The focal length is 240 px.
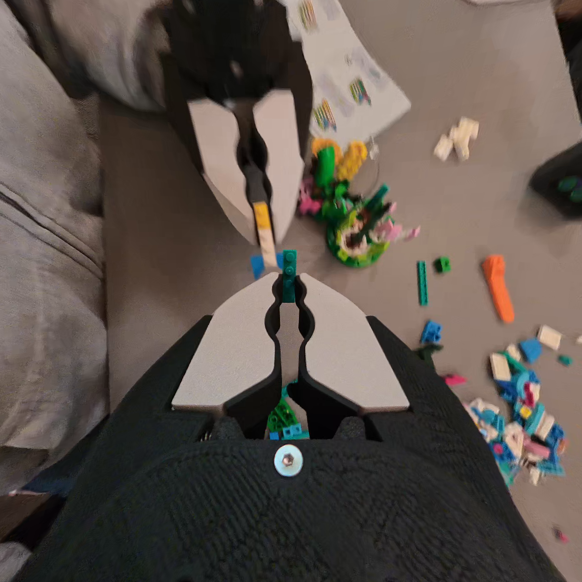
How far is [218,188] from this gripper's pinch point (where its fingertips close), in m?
0.073

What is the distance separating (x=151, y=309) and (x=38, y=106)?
0.163 meters

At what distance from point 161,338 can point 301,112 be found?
21.4 cm

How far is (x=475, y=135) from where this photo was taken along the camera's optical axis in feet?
0.961

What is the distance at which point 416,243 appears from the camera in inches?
10.67

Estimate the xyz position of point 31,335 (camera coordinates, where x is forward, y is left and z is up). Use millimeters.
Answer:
(149, 159, -27)

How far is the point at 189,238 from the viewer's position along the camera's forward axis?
0.785 ft

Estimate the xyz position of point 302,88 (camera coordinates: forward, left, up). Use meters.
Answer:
(0.155, -0.007, 0.128)

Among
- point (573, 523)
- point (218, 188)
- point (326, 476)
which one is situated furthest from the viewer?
point (573, 523)

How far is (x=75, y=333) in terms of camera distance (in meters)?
0.182

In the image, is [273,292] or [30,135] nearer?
[273,292]

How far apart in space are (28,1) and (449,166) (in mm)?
416

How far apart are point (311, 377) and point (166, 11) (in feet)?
0.706

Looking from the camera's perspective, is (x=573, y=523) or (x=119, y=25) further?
(x=573, y=523)

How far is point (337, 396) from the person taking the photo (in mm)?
66

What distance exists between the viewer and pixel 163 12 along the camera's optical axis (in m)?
0.142

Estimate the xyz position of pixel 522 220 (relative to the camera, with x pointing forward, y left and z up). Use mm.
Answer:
(292, -277, 85)

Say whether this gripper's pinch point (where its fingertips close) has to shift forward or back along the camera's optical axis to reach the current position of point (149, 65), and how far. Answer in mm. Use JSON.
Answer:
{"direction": "forward", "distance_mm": 57}

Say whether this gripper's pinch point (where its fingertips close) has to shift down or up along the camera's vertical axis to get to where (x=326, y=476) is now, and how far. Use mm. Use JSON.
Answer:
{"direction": "down", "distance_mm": 44}

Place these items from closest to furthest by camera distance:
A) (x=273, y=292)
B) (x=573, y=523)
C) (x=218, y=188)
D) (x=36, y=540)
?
(x=273, y=292)
(x=218, y=188)
(x=573, y=523)
(x=36, y=540)

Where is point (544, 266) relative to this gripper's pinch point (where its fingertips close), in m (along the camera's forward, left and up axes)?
(0.144, -0.300, 0.021)

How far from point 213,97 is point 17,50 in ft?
0.445

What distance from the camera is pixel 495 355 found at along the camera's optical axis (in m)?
0.262

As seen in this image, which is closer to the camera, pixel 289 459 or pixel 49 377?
pixel 289 459

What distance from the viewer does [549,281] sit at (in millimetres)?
287

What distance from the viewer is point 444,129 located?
11.54 inches

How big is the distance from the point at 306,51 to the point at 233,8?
173 mm
